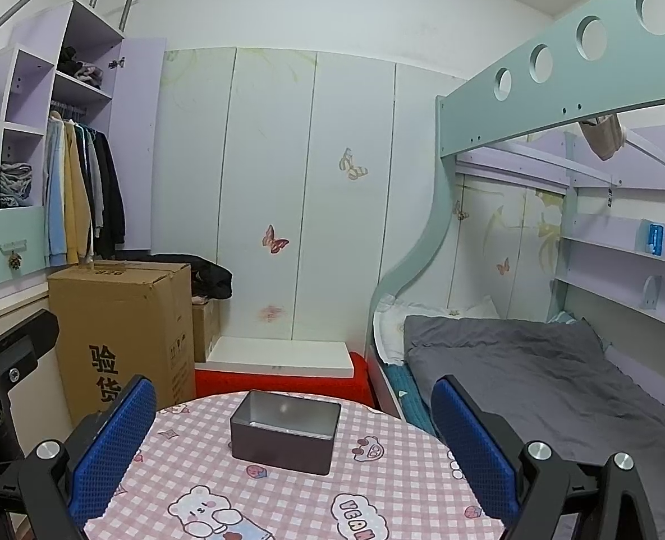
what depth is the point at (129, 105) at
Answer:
Approximately 1.33 metres.
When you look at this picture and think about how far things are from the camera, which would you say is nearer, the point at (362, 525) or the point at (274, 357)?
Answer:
The point at (362, 525).
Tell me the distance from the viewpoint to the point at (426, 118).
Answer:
Approximately 1.57 metres.
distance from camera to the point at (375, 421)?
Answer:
Approximately 0.56 metres.
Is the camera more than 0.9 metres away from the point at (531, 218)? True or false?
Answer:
True.
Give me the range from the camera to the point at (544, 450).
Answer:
Approximately 0.07 metres.
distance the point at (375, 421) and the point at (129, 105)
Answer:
Approximately 1.68 metres.
